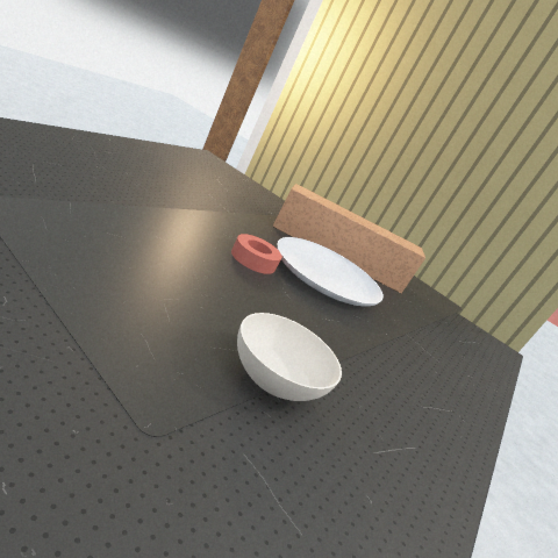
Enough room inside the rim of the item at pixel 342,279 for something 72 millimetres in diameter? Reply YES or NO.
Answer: YES
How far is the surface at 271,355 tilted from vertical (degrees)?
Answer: 89°
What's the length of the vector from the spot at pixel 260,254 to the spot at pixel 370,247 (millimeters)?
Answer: 224 millimetres
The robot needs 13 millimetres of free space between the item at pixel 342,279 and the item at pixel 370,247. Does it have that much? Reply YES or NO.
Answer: YES
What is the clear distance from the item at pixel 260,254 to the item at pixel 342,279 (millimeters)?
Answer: 5 millimetres
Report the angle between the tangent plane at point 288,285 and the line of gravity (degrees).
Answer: 90°
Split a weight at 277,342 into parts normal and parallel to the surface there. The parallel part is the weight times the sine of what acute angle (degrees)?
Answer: 50°
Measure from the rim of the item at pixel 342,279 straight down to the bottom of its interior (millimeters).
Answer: 14 millimetres
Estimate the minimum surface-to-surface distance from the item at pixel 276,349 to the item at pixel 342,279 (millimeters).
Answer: 152 millimetres
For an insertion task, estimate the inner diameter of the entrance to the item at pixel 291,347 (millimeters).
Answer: 82 millimetres
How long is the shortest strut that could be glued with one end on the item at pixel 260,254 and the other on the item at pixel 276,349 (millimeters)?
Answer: 146 millimetres
